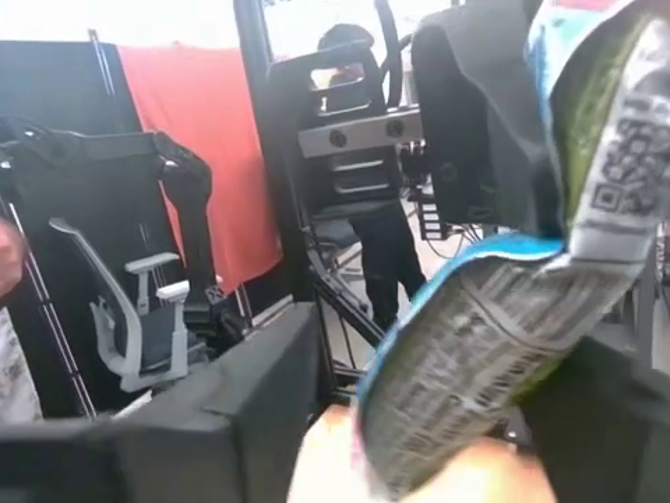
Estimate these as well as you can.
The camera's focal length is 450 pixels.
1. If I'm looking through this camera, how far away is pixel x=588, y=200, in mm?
about 61 mm
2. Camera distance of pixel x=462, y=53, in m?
about 0.114 m
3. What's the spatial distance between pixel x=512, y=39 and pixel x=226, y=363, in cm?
about 10.0 cm
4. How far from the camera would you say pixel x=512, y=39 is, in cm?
about 10.9 cm
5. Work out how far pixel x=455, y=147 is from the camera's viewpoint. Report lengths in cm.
about 13.2 cm
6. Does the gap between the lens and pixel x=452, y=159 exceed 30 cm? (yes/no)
no
